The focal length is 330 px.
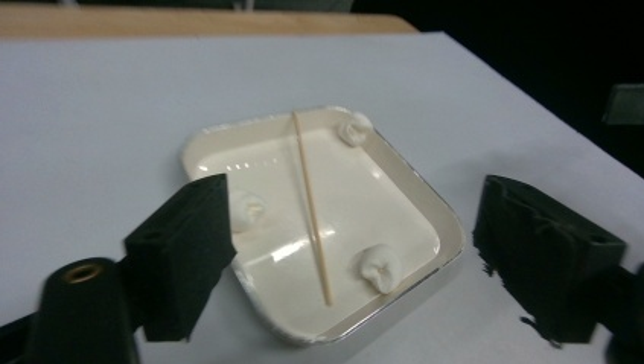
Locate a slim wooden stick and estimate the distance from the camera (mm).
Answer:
[311,206], 220 mm

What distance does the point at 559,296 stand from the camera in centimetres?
6.4

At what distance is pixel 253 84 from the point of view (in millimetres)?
297

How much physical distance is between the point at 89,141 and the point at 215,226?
0.179m

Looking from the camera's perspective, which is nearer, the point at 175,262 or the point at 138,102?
the point at 175,262

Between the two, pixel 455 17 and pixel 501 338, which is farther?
pixel 455 17

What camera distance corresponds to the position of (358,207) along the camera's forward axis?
0.231 metres

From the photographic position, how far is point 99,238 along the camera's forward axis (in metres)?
0.170

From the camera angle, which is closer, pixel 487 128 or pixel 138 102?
pixel 138 102

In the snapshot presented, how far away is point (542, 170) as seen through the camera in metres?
0.335

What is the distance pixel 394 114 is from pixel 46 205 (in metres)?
0.278

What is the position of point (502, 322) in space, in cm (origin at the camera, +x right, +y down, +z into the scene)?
(11.3, 8.8, 20.5)

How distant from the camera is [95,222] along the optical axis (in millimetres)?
175

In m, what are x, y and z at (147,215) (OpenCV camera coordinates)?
(-0.100, 0.019, 0.187)

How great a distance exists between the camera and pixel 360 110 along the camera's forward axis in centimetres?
31.6

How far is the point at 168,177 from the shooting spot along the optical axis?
0.207 metres

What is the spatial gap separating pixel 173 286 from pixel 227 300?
0.370 ft

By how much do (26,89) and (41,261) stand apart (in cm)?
13.7
